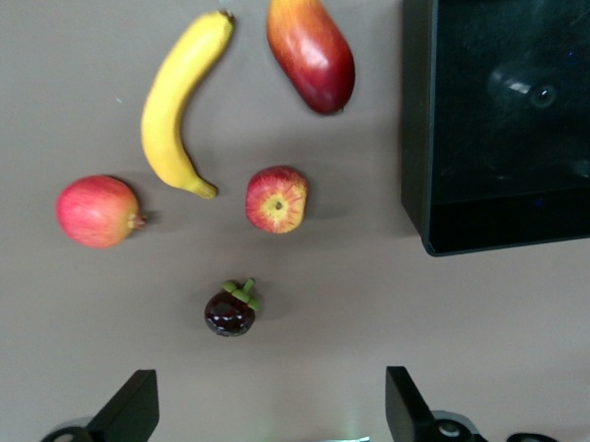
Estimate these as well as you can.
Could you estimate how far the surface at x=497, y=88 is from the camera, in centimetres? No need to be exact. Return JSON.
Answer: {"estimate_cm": 41}
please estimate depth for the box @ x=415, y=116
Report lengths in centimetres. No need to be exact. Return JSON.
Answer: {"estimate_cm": 36}
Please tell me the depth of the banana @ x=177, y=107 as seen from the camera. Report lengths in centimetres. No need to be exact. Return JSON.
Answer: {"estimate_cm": 38}
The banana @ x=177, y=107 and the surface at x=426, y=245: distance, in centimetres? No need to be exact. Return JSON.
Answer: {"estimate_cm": 27}
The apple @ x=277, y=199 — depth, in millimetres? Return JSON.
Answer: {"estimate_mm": 393}
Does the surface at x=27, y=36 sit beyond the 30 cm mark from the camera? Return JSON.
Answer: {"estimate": true}
